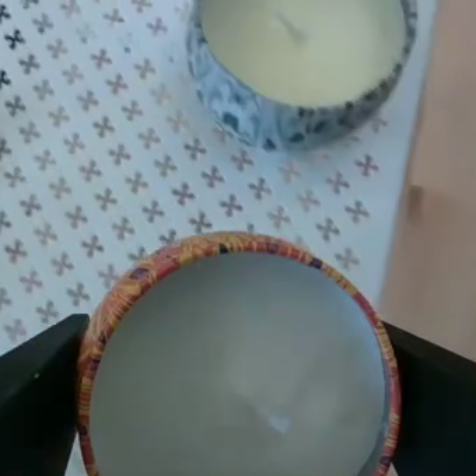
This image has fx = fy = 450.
Input: How much further along its pointing direction must the tool tip go to reach the level of the blue patterned candle tin at (273,125), in cm? Reply in plain English.
Output: Around 3.5 cm forward.
Input: Relative to the gripper, is the blue patterned candle tin at (273,125) on the left?
Output: no
Input: Would the tool's pointing direction hit within 4 cm of the blue-and-white patterned candle tin at (296,60)?
Output: no
Input: Homework: in the wrist camera image, how far above or below the gripper axis is the blue patterned candle tin at (273,125), in cm? Reply in plain English.
Output: I'd say 4.6 cm up.
Input: How far away is the cup at (240,387) from the hand's fingertips, in cm? Reply in plain English.
Output: It's 1.4 cm.
Input: Along the gripper's pointing direction, how far is the fingertip plane from the blue-and-white patterned candle tin at (296,60), in cm? Reply in plain English.
Output: Estimated 5.4 cm.
